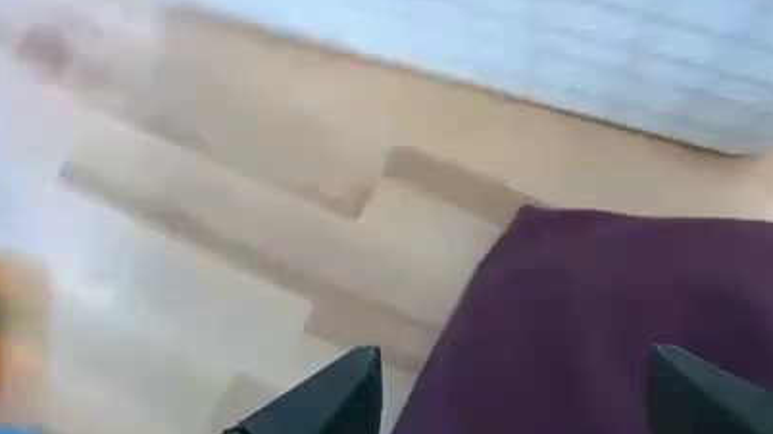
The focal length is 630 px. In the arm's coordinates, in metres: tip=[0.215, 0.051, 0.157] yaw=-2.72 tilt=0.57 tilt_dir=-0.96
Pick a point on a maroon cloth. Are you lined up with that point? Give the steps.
Maroon cloth: pixel (547, 392)
Spot straight below the gripper: (540, 395)
Offset right in the picture: about 0.003 m
Offset up in the picture: about 0.001 m
Picture right, in the arm's axes = (cos(yaw), sin(yaw)) = (cos(-2.72), sin(-2.72)) = (-0.912, -0.409)
Picture up, in the arm's axes = (-sin(yaw), cos(yaw)) = (0.409, -0.912)
Move = offset right * picture right + offset up * picture up = 0.003 * (-0.912, -0.409) + 0.001 * (0.409, -0.912) = (-0.002, -0.002) m
Goal = tip + move = (0.215, 0.051) + (-0.002, -0.002) = (0.213, 0.049) m
Length of the move = sqrt((-0.002)^2 + (-0.002)^2) = 0.003 m
Lined up (within 0.02 m)? 0.003 < 0.02, so yes
